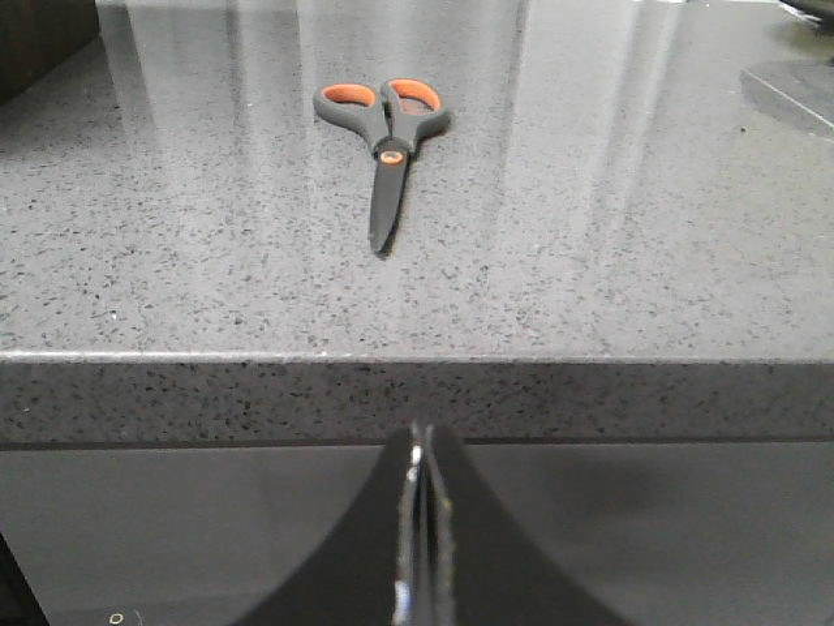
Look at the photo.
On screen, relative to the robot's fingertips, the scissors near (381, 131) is higher.
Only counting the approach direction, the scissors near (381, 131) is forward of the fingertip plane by 26 centimeters.
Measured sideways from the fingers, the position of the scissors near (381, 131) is 2 centimeters to the left.
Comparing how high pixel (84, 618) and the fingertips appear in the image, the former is lower.
